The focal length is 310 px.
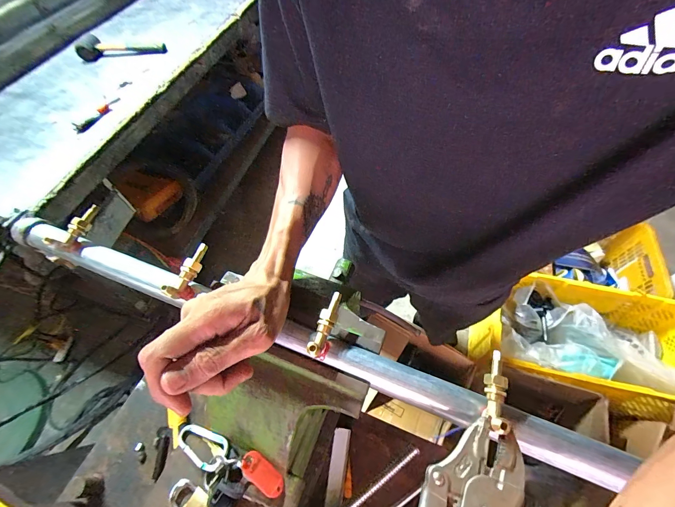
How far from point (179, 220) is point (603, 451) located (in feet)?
4.84

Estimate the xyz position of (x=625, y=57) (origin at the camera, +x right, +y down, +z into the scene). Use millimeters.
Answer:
(144, -97, 156)

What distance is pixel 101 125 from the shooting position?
2.990 feet

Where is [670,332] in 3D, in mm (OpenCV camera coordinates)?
(1088, 259, 1022)

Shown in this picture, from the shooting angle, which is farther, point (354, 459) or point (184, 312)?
point (354, 459)

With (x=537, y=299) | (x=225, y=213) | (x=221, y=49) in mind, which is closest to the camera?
(x=537, y=299)

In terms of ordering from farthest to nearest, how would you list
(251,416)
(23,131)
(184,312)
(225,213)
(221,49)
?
(225,213)
(221,49)
(23,131)
(251,416)
(184,312)

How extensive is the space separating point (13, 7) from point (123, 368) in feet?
6.22

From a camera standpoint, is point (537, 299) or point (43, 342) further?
point (43, 342)

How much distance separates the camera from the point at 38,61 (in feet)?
3.62

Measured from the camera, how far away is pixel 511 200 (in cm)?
27.2

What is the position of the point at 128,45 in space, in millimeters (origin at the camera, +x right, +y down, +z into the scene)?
(-792, -789, 1187)

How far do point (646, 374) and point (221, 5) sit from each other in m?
2.06

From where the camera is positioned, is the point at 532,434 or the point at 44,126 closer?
the point at 532,434

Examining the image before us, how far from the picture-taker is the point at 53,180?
99.2 centimetres

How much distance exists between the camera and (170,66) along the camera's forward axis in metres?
1.09

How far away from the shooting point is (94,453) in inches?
18.18

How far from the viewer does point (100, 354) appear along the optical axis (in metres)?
1.39

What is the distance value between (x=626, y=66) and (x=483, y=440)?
25.5 cm

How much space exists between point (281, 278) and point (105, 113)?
1.02 m

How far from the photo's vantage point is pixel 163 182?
122.1cm

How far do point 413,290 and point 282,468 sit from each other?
383 millimetres

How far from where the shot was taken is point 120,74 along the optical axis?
1090mm
